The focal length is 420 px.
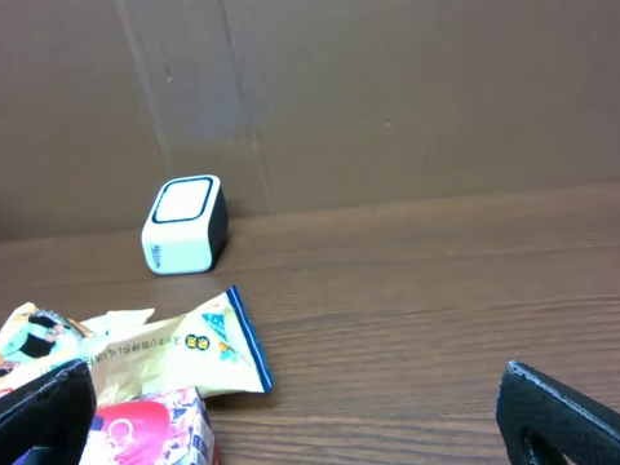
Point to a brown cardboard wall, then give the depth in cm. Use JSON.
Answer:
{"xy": [402, 89], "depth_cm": 56.0}

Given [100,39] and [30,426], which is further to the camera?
[100,39]

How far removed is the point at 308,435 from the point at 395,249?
266mm

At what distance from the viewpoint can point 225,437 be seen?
301 mm

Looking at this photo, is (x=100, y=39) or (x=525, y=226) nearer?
(x=525, y=226)

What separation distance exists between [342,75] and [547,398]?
53.7 cm

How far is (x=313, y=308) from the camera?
0.426 metres

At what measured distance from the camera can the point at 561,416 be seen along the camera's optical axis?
7.5 cm

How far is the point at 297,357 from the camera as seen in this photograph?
0.365 meters

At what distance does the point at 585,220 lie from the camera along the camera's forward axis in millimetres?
503

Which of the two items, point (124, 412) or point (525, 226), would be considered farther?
point (525, 226)

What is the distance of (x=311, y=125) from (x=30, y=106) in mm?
444

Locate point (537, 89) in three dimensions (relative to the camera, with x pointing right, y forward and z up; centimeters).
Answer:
(29.0, 54.1, 18.2)

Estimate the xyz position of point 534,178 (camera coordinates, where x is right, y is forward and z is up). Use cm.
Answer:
(31.2, 59.4, 7.5)

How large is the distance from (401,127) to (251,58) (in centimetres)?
22.5

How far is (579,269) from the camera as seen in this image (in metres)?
0.420

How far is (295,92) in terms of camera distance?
577 mm

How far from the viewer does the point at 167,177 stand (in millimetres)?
661
